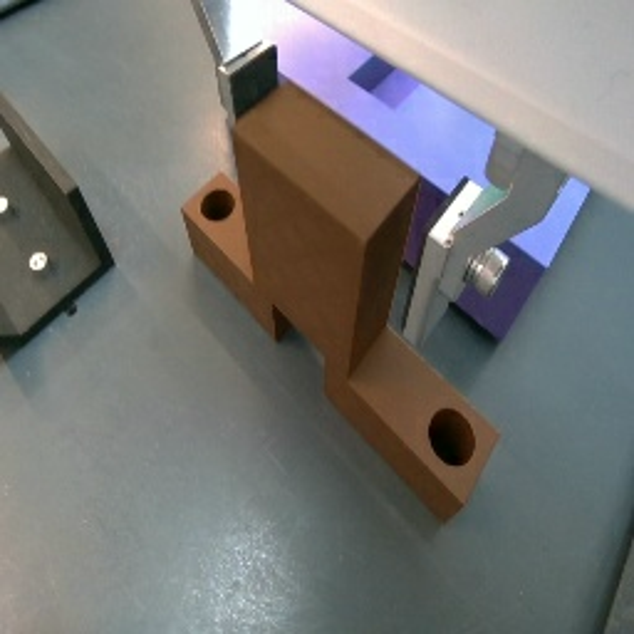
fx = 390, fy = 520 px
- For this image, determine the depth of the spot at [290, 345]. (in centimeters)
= 21.3
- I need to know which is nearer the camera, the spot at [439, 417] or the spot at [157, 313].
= spot at [439, 417]
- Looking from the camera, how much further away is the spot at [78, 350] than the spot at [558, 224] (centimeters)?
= 3.3
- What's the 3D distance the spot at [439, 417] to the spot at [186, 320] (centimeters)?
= 14.0
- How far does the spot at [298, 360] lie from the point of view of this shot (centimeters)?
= 20.9
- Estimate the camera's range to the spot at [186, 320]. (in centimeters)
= 21.9
